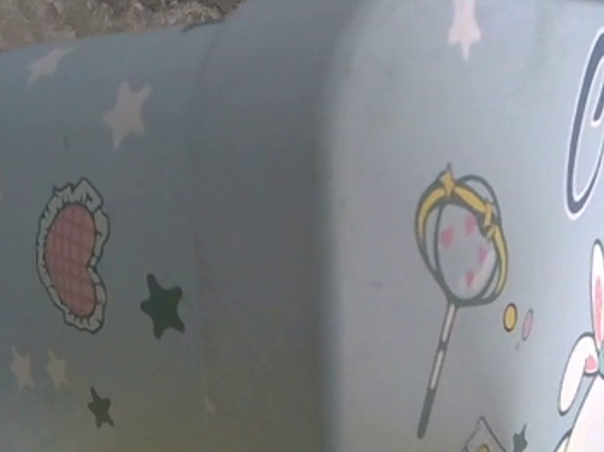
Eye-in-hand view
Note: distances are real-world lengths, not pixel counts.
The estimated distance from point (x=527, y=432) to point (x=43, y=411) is 2.6in.
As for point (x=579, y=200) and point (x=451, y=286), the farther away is point (x=579, y=200).
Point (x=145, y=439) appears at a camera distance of 2.9in.
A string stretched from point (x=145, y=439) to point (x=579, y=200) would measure 2.5in.
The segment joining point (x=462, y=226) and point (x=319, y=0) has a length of 1.0in.
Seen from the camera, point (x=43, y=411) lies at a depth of 3.4in.
